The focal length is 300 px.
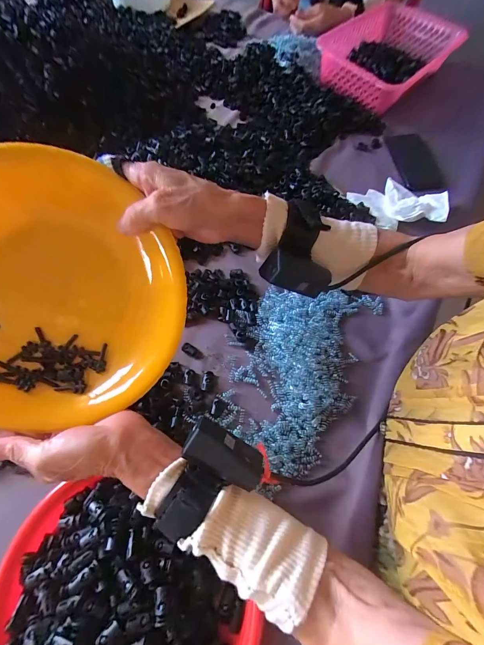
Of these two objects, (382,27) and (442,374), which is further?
(382,27)

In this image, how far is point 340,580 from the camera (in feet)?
0.752

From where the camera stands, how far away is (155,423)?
36.4 cm

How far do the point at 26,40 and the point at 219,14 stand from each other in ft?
1.755

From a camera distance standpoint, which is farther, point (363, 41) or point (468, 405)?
point (363, 41)

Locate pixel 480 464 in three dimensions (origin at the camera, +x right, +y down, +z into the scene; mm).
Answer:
(168, 100, 203)

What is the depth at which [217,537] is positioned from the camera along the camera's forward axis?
9.22 inches

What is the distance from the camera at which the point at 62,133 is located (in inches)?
21.12

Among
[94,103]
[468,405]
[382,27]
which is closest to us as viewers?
[468,405]

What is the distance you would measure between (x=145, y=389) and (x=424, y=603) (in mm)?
271

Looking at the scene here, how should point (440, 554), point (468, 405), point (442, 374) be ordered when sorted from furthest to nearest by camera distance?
point (442, 374)
point (468, 405)
point (440, 554)

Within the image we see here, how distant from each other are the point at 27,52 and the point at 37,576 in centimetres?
77.1

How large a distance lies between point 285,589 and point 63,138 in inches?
27.71

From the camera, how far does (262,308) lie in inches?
17.29

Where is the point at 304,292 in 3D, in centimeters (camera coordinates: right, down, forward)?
(6.3, -3.0, 29.6)

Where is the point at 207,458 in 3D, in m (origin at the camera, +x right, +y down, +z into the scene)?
(-0.028, 0.112, 0.245)

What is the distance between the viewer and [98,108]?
54.7cm

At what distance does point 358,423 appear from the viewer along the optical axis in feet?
1.231

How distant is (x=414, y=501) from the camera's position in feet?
0.752

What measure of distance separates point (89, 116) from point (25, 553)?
2.136 ft

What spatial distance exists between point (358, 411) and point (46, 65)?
76.3 cm

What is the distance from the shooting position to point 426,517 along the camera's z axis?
0.689ft

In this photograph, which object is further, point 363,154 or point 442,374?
point 363,154
